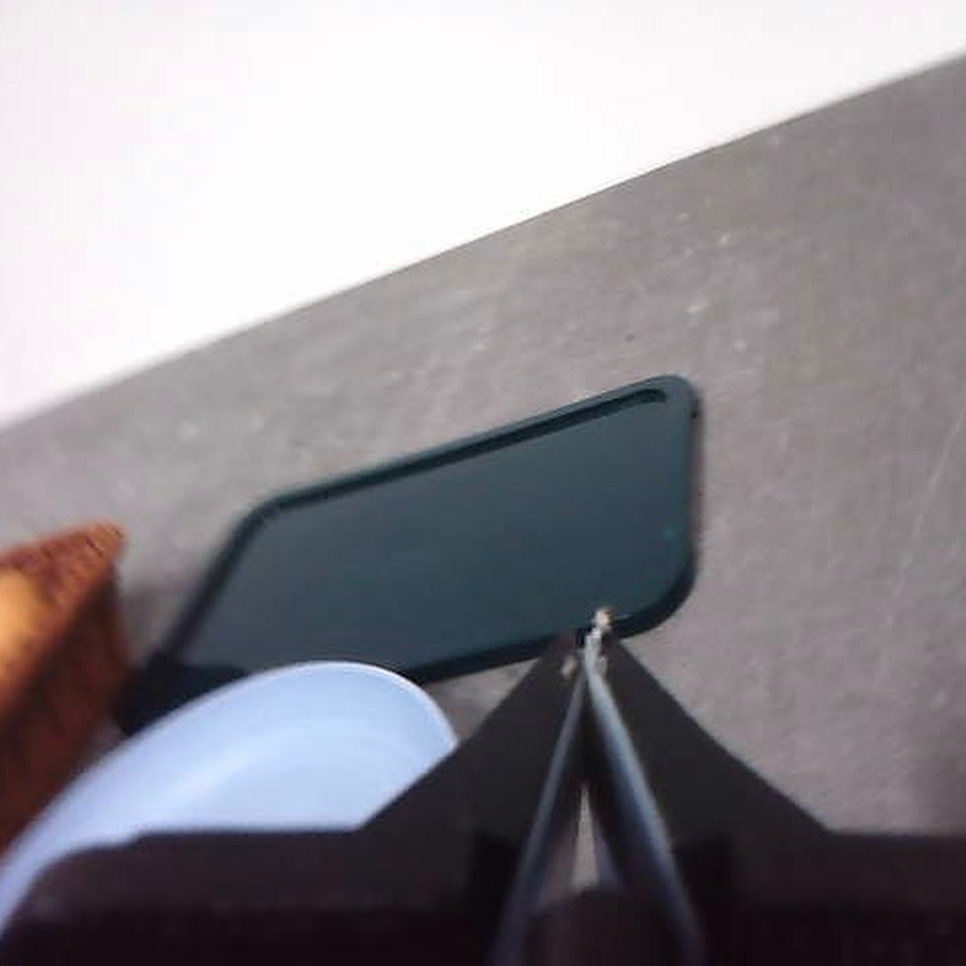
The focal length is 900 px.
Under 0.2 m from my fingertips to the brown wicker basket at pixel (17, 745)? No.
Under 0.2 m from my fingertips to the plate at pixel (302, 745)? No.
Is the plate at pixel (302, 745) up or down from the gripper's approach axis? Down.
